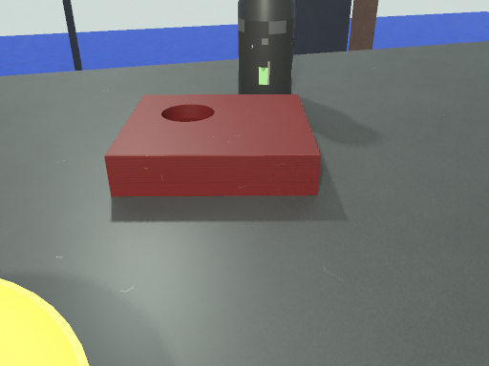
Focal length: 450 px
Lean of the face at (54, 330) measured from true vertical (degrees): 7 deg
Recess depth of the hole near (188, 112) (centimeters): 1 centimeter
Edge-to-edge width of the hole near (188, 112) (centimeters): 3 centimeters
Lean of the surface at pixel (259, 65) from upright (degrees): 0 deg
